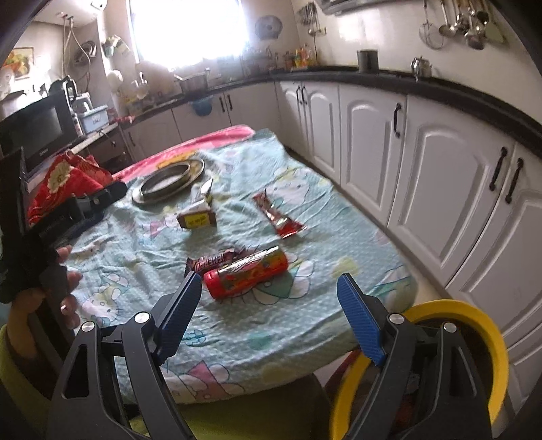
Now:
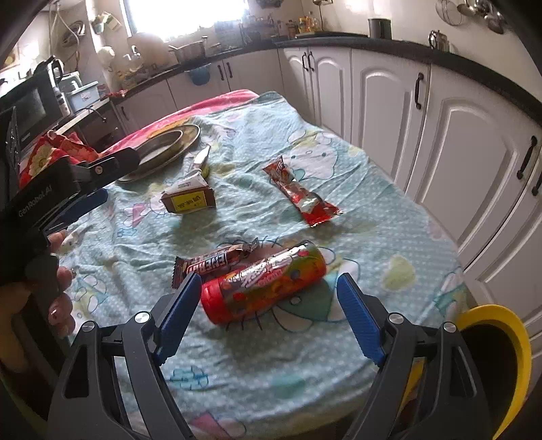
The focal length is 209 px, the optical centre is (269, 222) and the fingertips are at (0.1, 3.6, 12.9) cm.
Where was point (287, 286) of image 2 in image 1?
[260, 272]
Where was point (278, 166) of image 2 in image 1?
[262, 196]
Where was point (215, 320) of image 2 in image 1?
[214, 295]
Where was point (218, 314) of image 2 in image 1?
[216, 290]
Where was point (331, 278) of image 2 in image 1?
[293, 270]
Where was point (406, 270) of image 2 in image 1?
[351, 266]
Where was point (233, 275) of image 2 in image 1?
[226, 265]
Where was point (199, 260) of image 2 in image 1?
[204, 259]
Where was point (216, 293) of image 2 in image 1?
[215, 276]
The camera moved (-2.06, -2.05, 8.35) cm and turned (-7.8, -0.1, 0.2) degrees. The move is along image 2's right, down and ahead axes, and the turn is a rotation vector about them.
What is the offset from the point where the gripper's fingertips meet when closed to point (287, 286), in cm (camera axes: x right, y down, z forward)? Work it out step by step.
Same point in image 1: (260, 272)
Lens distortion: small
With the camera's turn undone = (260, 272) rotated by (7.8, 0.1, -0.2) degrees = (261, 243)
Shift in y = 243 - 286 = -43 px
Pixels from centre = 243 - 222 = 21 px
Depth = (focal length · move down - pixels from centre · move ahead) / shift = (209 · (-2.05) - 21 · 8.35) / (-43) = (-428.45 - 175.35) / (-43) = -603.8 / (-43) = 14.0 cm
Right of the camera ≈ 1.3 cm
Down from the camera ≈ 4.5 cm
Offset = (right, down, depth) - fingertips = (1.3, 4.5, 14.0) - (0.1, 3.6, 12.9) = (1.2, 0.9, 1.1) cm
Between the fingers? maybe
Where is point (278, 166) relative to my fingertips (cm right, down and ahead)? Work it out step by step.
Same point in image 1: (262, 196)
Lens distortion: small
With the camera's turn undone = (262, 196) rotated by (7.8, 0.1, -0.2) degrees = (262, 166)
Shift in x = 262 - 278 = -16 px
Pixels from centre = 262 - 269 = -7 px
Depth = (focal length · move right - pixels from centre · move ahead) / shift = (209 · (-2.06) - (-7) · 8.35) / (-16) = (-430.54 - (-58.45)) / (-16) = -372.09 / (-16) = 23.3 cm
Right of the camera ≈ 1.0 cm
Down from the camera ≈ -6.4 cm
Offset = (right, down, depth) - fingertips = (1.0, -6.4, 23.3) - (0.1, 3.6, 12.9) = (0.9, -10.0, 10.4) cm
Between the fingers? no
